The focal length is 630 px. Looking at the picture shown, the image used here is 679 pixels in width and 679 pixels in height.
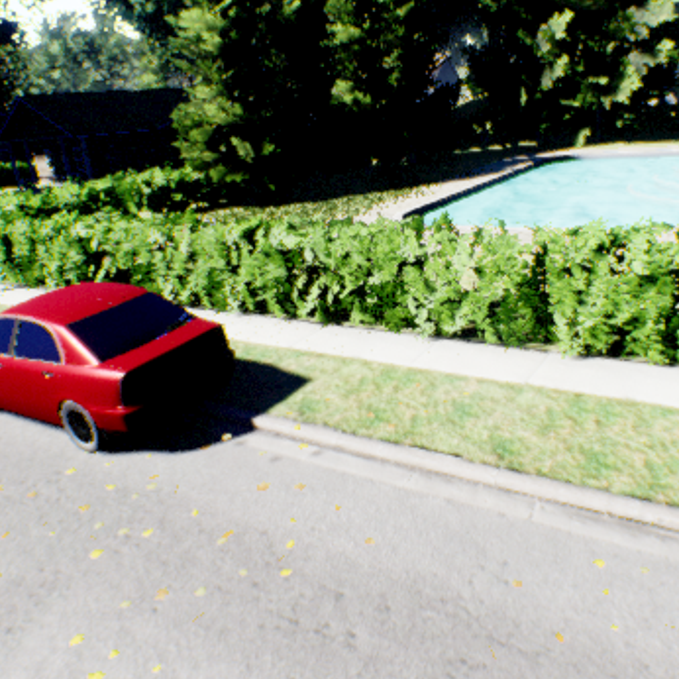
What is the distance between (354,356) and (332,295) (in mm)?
2562

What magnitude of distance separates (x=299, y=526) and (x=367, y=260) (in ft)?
19.6

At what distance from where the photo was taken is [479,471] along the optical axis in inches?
253

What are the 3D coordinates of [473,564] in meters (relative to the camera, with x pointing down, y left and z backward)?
(1.88, -1.16, -5.41)

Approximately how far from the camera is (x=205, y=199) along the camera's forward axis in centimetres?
2813

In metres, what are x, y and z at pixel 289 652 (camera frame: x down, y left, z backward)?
(2.26, 0.33, -4.87)

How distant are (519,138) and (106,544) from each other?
49225 mm

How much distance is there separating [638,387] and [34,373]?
24.7 ft

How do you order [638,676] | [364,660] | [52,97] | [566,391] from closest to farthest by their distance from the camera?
[638,676] → [364,660] → [566,391] → [52,97]

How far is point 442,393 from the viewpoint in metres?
8.16

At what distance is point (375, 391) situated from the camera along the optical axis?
848 cm

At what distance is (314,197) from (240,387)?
20.1m

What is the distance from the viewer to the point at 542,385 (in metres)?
8.01

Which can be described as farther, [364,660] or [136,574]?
[136,574]

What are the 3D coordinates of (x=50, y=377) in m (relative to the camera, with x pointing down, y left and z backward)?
(0.42, 3.46, -8.08)

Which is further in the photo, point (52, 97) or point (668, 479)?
point (52, 97)

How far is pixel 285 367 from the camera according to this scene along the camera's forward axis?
9.64 m

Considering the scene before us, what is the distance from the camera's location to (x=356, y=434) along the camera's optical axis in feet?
24.6

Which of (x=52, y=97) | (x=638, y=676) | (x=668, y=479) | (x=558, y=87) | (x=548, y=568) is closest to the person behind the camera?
(x=638, y=676)

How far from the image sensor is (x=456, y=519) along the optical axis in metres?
5.99

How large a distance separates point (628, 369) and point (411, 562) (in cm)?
437

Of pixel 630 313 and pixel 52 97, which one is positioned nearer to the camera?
pixel 630 313

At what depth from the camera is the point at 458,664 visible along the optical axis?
453 centimetres
